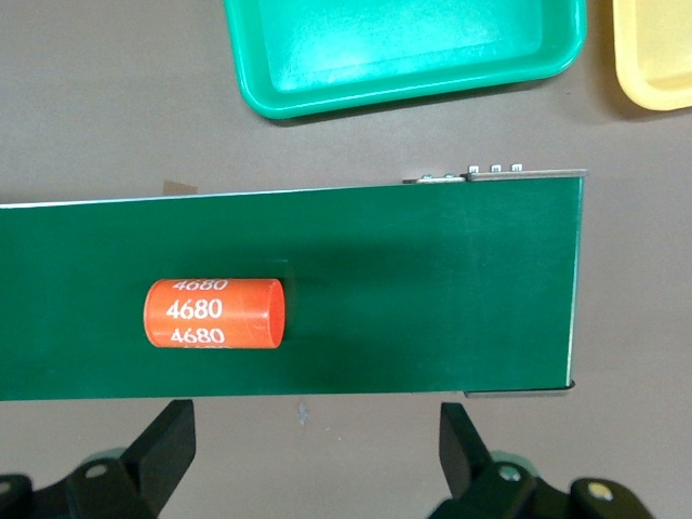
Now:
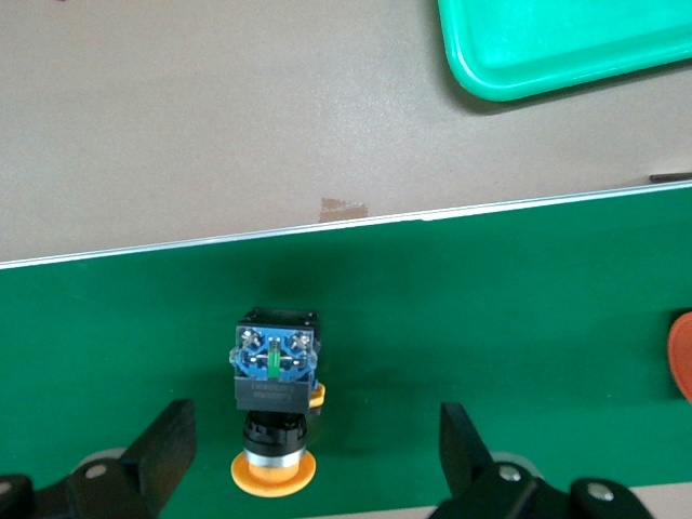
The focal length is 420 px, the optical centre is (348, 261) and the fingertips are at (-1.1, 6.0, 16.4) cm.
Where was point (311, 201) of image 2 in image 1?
[156, 181]
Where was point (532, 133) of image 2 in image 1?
[313, 143]
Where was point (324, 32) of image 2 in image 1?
[163, 57]
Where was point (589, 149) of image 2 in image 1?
[358, 157]
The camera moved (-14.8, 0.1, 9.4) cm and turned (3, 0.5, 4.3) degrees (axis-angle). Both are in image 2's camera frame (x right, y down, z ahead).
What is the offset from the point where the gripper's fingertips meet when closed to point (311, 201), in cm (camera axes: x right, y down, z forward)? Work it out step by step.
Same point in image 1: (156, 181)
Lens distortion: small
Without the rotation = (156, 181) rotated by (-3, -0.5, -4.3) degrees = (148, 218)
Shift in x = 148 - 311 = -163 px
Pixels from centre = 148 - 348 = -200 px
Depth = (focal length * move right - pixels from centre * move ahead) / shift = (420 * (-14.8) - (-200) * 9.4) / (-163) = (-6216 - (-1880)) / (-163) = -4336 / (-163) = 26.6 cm
Right of the camera = (x - centre x) * depth / focal length = (311 - 348) * 26.6 / 420 = -2.3 cm
Down from the camera = (y - centre y) * depth / focal length = (201 - 261) * 26.6 / 420 = -3.8 cm
Offset = (right, down, depth) - fingertips = (-2.3, -3.8, 26.6) - (-1.1, 6.0, 16.4) = (-1.2, -9.8, 10.2) cm
If I closed now, would that point be between the fingertips? no
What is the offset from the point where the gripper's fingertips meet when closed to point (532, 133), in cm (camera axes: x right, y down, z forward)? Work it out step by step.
Same point in image 1: (313, 143)
Lens distortion: small
Without the rotation = (313, 143) rotated by (-3, -0.5, -4.3) degrees = (302, 169)
Shift in x = 302 - 532 = -230 px
Pixels from centre = 302 - 348 = -46 px
Depth = (focal length * move right - pixels from centre * move ahead) / shift = (420 * (-14.8) - (-46) * 9.4) / (-230) = (-6216 - (-432.4)) / (-230) = -5783.6 / (-230) = 25.1 cm
Right of the camera = (x - centre x) * depth / focal length = (532 - 348) * 25.1 / 420 = 11.0 cm
Down from the camera = (y - centre y) * depth / focal length = (133 - 261) * 25.1 / 420 = -7.6 cm
Offset = (right, down, depth) - fingertips = (11.0, -7.6, 25.1) - (-1.1, 6.0, 16.4) = (12.1, -13.6, 8.7) cm
If I closed now, would that point be between the fingertips? no
